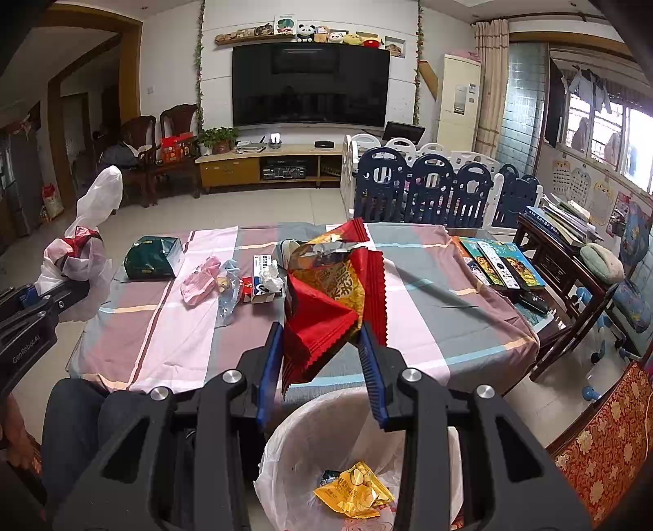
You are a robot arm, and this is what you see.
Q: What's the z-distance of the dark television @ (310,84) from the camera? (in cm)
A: 213.8 cm.
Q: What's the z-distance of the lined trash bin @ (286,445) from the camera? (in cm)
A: 27.6 cm.
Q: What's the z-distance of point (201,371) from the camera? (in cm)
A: 35.6 cm.
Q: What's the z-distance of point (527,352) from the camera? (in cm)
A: 38.7 cm.
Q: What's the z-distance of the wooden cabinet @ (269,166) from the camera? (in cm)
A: 230.1 cm.
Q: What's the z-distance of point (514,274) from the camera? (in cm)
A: 53.6 cm.
